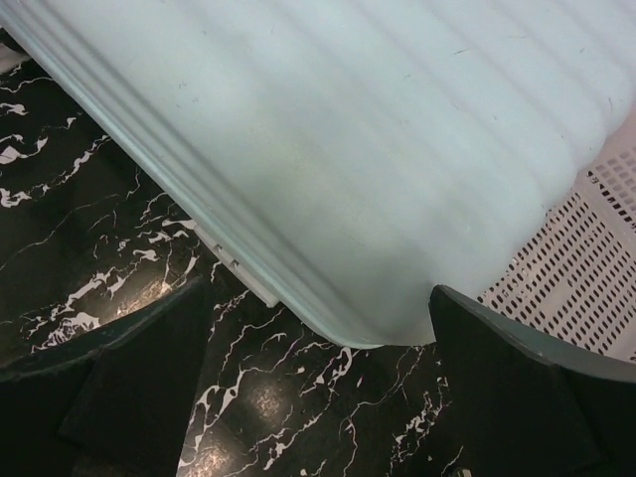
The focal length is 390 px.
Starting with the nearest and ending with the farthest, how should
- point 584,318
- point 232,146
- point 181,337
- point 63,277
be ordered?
1. point 181,337
2. point 232,146
3. point 63,277
4. point 584,318

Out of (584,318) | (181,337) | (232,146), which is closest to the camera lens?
(181,337)

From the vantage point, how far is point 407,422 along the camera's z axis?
384mm

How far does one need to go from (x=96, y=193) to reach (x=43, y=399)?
0.358 m

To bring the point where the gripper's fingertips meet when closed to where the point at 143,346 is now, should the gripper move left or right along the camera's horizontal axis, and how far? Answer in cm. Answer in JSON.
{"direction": "left", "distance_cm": 4.2}

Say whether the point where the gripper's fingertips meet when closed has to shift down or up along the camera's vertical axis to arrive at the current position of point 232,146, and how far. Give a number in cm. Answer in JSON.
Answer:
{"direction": "up", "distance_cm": 5.7}

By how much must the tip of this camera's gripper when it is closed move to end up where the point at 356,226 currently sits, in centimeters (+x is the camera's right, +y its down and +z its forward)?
(1.5, -2.6, 0.4)

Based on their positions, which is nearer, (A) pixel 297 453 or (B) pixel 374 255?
(B) pixel 374 255

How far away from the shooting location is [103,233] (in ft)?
1.187

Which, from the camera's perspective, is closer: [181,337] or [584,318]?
[181,337]

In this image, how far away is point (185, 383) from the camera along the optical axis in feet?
0.398

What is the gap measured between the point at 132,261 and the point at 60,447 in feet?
1.065

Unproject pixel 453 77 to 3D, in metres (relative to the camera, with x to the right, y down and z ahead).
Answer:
(0.060, -0.076, 0.177)

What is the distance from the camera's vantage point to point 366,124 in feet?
0.535

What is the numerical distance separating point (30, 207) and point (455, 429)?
0.463 meters

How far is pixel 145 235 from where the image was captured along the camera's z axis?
0.369 meters

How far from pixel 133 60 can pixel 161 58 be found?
0.50 inches

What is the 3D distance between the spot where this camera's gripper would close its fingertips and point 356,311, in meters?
0.024

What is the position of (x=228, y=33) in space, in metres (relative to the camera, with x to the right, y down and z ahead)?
(-0.039, -0.087, 0.160)

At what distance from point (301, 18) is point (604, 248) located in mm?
481

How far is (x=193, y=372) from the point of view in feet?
0.421

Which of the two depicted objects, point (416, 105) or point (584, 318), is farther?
point (584, 318)

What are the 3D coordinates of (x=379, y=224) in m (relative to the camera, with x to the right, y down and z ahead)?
(0.023, -0.007, 0.155)

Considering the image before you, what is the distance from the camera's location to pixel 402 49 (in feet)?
0.574

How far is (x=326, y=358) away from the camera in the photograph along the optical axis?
1.249ft

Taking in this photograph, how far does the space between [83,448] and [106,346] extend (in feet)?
0.069

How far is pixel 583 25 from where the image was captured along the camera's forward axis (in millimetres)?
200
